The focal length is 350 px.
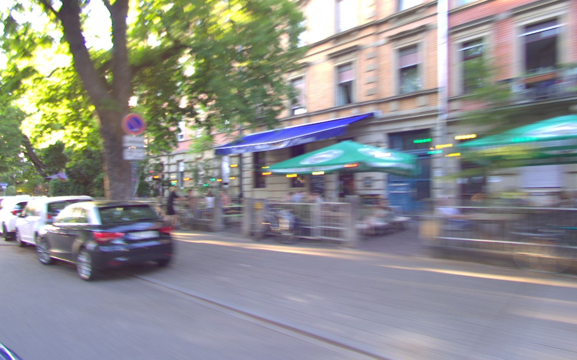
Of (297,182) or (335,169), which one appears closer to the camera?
(335,169)

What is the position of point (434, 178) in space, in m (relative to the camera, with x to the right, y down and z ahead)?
(6.01, -0.07, 14.38)

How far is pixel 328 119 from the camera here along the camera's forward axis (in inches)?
696

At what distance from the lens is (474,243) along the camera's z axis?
8.17 metres

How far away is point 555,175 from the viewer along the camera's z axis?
11.6 meters

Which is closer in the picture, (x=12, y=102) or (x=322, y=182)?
(x=12, y=102)

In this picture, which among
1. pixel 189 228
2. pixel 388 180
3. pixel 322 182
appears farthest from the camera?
pixel 322 182

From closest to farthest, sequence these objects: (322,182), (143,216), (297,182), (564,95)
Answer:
1. (143,216)
2. (564,95)
3. (322,182)
4. (297,182)

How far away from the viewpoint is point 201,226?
13.1 meters

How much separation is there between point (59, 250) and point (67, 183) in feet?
72.7

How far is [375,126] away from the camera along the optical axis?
16.0 meters

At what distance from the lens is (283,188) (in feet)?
64.6

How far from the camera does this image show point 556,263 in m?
5.80

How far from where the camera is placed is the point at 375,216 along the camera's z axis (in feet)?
34.8

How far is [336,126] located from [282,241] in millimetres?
7091

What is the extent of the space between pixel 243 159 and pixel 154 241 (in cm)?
1561

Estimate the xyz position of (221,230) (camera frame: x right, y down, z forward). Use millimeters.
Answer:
(-2353, 1726, 12467)

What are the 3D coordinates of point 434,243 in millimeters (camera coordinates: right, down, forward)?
(3644, 1542, 8706)

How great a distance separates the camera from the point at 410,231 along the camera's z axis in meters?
11.4

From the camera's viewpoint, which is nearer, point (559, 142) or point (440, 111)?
point (559, 142)

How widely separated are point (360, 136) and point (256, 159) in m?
7.68

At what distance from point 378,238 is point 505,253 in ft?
13.1

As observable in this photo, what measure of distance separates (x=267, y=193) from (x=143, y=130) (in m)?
11.0
